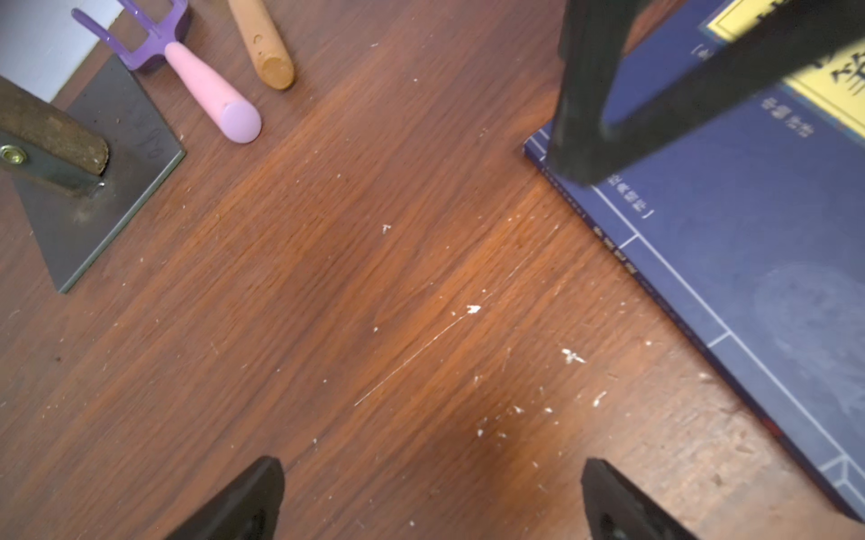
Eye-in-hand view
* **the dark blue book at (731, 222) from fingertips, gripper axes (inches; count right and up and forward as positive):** [5.0, 2.1, 2.6]
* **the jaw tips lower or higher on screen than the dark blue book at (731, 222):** lower
